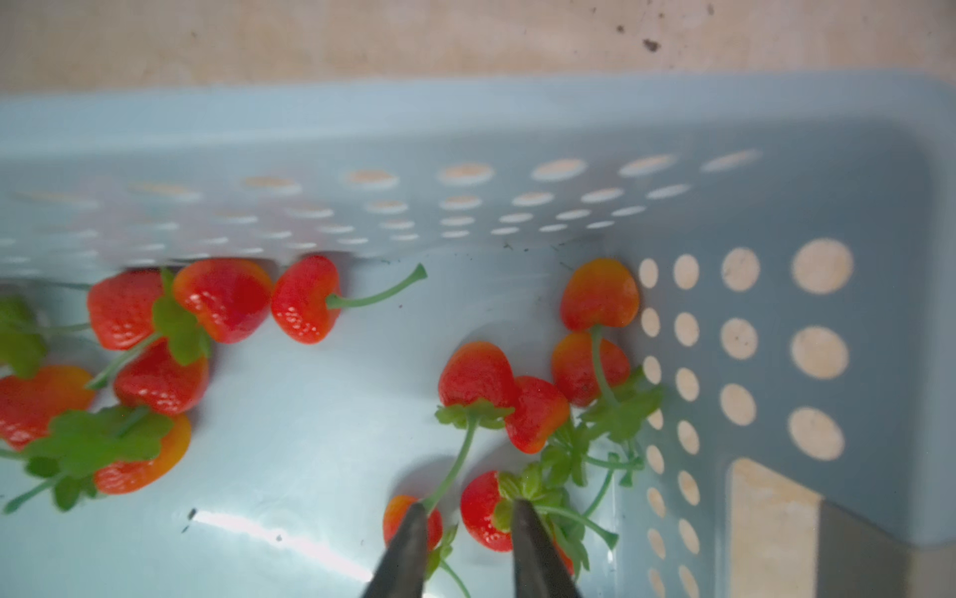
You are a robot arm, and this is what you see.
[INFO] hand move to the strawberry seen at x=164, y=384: left by 0.094 metres, up by 0.024 metres and forward by 0.017 metres
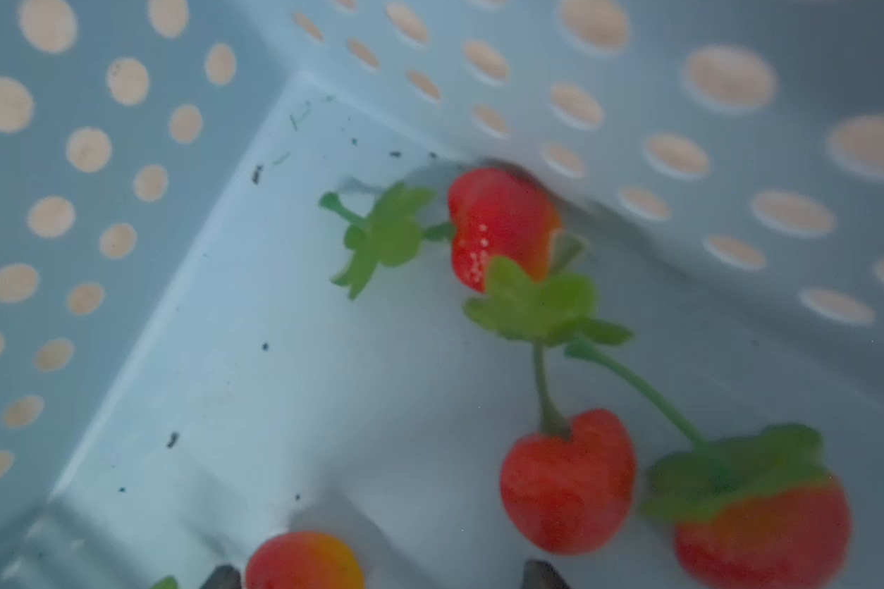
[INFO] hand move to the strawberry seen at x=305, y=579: left by 0.017 metres, down by 0.004 metres and back by 0.000 metres
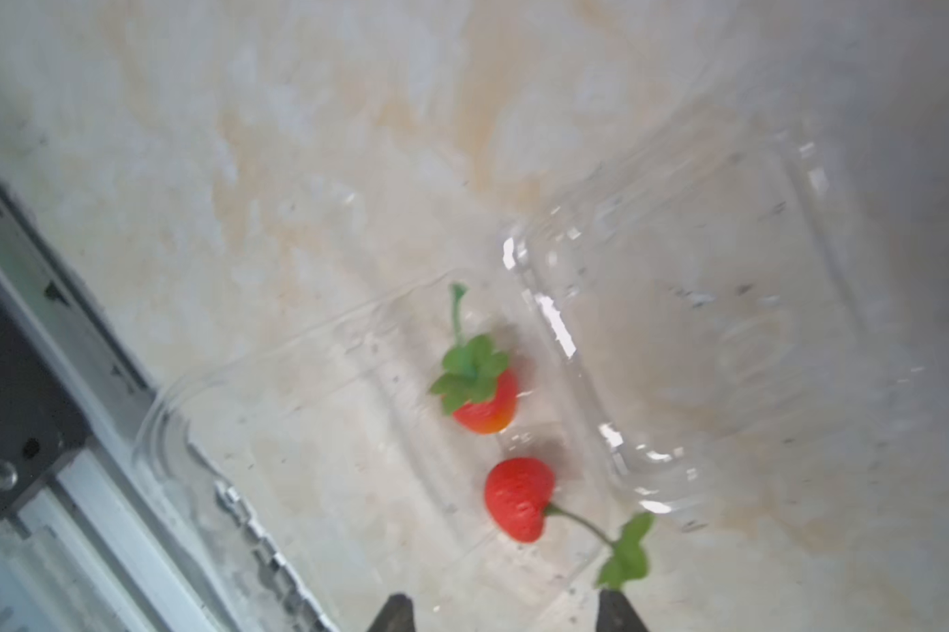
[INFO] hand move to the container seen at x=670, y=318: right by 0.052 metres, up by 0.023 metres and forward by 0.078 metres
